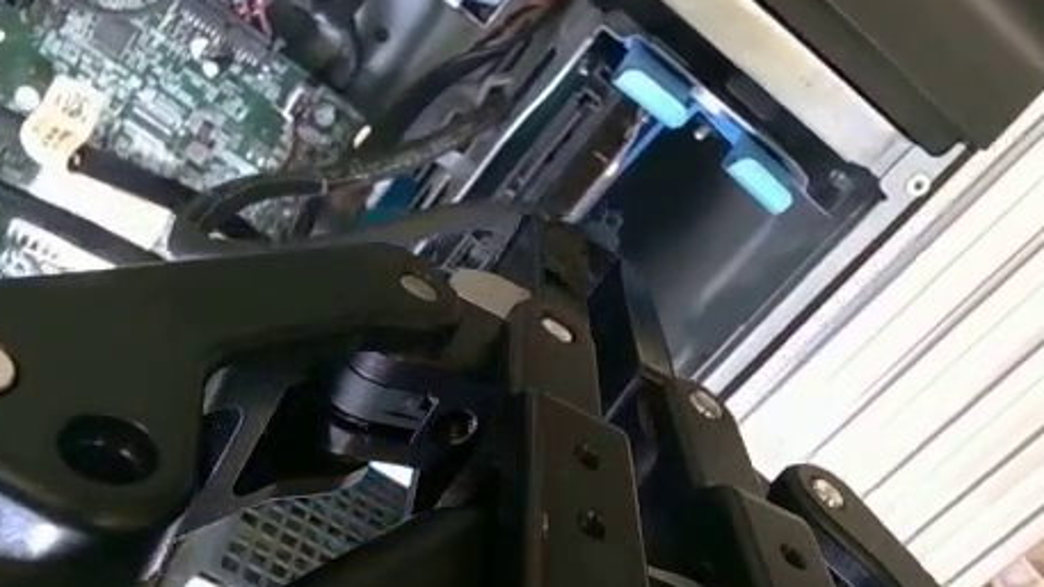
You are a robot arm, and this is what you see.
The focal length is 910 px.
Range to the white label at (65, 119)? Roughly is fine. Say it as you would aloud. Two hundred five millimetres
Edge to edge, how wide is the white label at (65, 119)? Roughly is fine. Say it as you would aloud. Thirteen millimetres
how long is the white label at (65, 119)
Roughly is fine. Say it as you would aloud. Twenty-one millimetres
